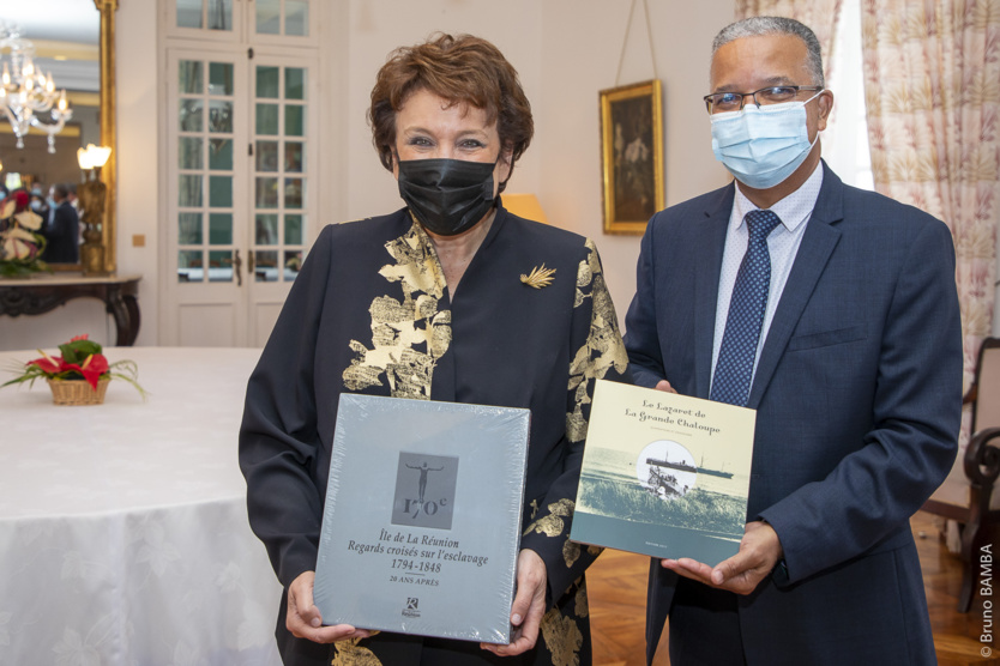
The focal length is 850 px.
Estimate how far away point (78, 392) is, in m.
3.080
